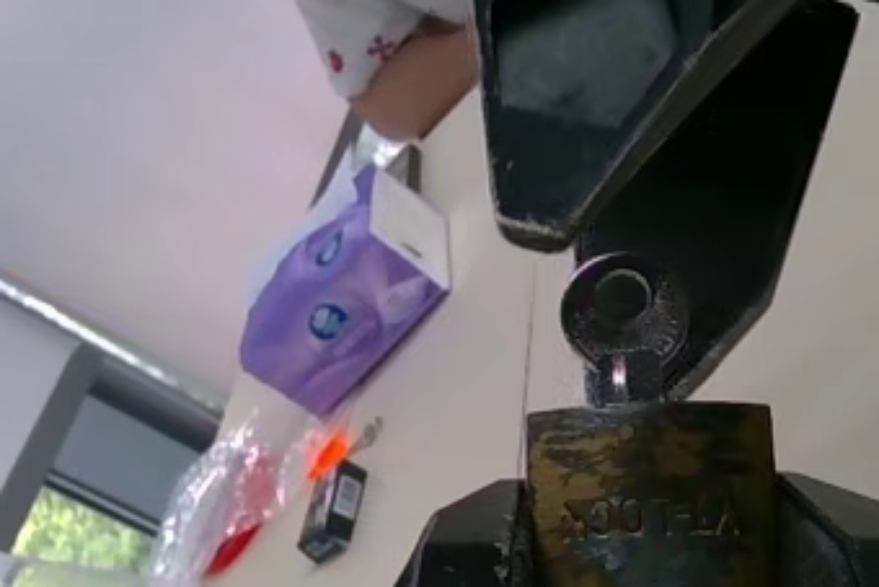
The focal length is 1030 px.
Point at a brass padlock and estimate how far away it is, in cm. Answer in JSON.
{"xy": [652, 492], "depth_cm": 9.5}
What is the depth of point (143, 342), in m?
1.075
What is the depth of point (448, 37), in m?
0.921
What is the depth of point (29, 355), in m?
0.975
